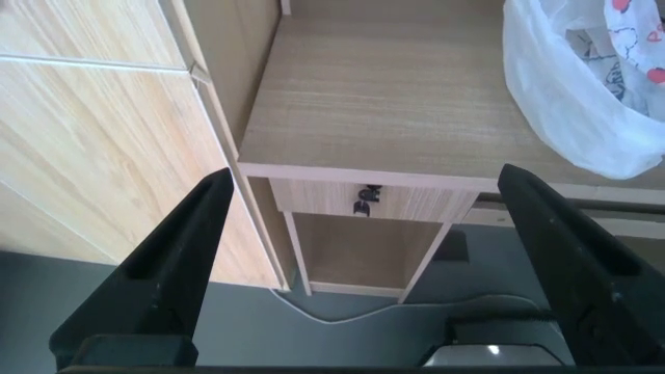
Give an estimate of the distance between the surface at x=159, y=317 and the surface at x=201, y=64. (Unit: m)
Around 0.336 meters, point to point.

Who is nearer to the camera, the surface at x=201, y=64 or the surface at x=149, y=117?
The surface at x=201, y=64, by the look of it.

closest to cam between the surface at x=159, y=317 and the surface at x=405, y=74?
Looks like the surface at x=159, y=317.

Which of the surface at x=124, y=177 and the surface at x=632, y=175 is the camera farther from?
The surface at x=124, y=177, by depth.

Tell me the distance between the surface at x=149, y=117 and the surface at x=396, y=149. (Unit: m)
Best guess: 0.299 meters.

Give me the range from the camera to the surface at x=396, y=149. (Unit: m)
0.428 meters, roughly.

